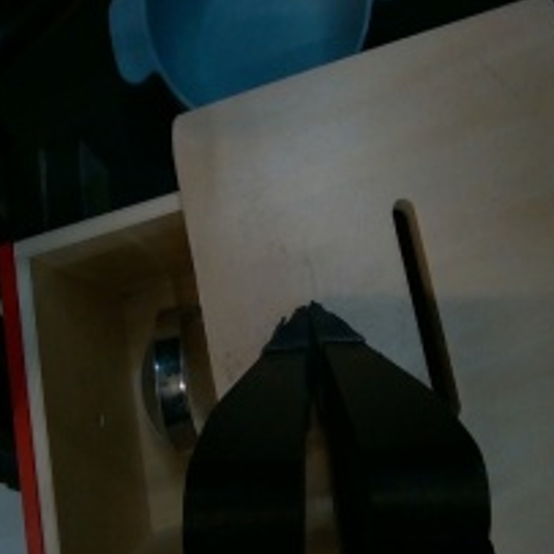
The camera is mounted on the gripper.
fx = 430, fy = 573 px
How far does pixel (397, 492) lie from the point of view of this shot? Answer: Somewhere near 6.9 cm.
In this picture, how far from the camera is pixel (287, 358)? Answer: 11.3 cm.
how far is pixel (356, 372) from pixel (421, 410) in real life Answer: Straight line: 2.1 cm.
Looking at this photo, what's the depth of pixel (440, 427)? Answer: It's about 7.9 cm away.
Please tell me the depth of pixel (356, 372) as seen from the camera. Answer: 10.3 cm from the camera.
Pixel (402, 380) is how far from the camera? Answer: The camera is 9.7 cm from pixel (402, 380).
